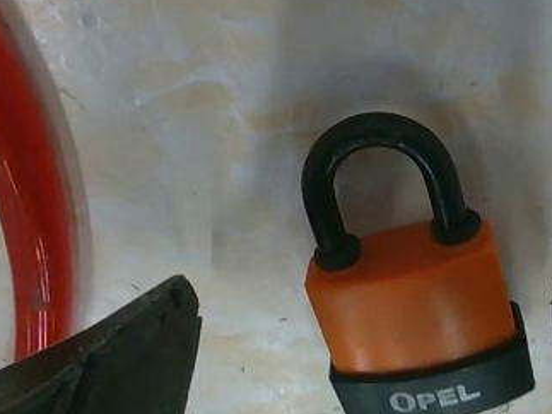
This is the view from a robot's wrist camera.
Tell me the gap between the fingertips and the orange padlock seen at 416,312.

I estimate 0.5in.

